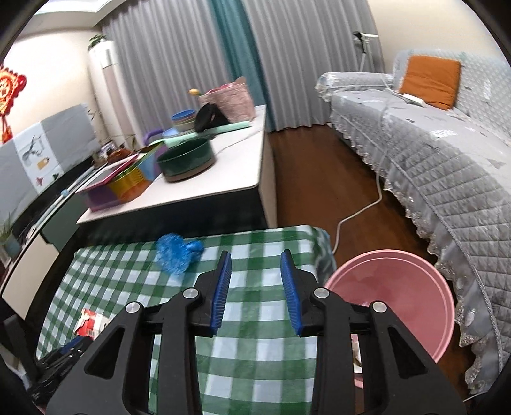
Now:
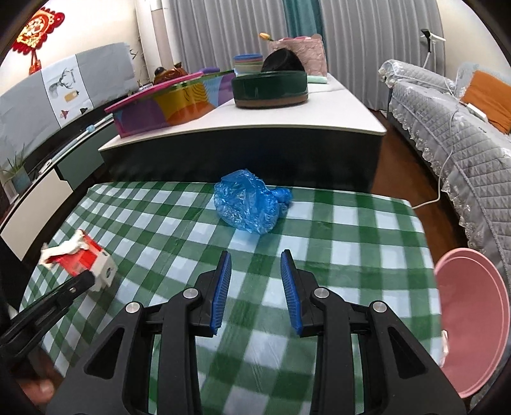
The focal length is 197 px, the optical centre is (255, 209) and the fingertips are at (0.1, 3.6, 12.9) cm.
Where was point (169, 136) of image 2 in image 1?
[122, 214]
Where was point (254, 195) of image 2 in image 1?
[175, 250]
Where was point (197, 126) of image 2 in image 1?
[138, 204]
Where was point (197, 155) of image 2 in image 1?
[144, 224]
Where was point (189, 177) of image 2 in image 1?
[144, 238]
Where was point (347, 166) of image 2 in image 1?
[249, 211]
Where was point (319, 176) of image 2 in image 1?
[227, 224]
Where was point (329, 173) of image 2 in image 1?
[233, 220]
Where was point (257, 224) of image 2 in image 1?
[175, 268]
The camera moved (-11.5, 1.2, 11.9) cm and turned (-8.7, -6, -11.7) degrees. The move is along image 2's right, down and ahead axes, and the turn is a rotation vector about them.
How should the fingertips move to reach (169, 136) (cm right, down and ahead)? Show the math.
Same point in image 1: (122, 214)
Lens distortion: too large to triangulate
Estimated depth: about 28.8 cm
Right of the camera: about -14.3 cm
Down from the camera: about -12.1 cm
From the fingertips = (right, down, depth) - fingertips = (-14.3, -12.1, 28.8) - (0.1, 3.6, 12.9) = (-14.4, -15.7, 15.9) cm
Between the fingers? no
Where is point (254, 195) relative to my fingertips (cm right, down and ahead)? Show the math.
Same point in image 1: (175, 250)
Lens distortion: too large to triangulate
Estimated depth: about 22.3 cm
Right of the camera = (x - centre x) * depth / focal length = (254 - 255) * 22.3 / 197 = -0.1 cm
Down from the camera = (y - centre y) * depth / focal length = (195 - 209) * 22.3 / 197 = -1.6 cm
From the fingertips = (right, down, depth) - fingertips = (-0.1, -1.6, 22.3) - (0.1, 3.6, 12.9) = (-0.2, -5.2, 9.4) cm
Between the fingers? no
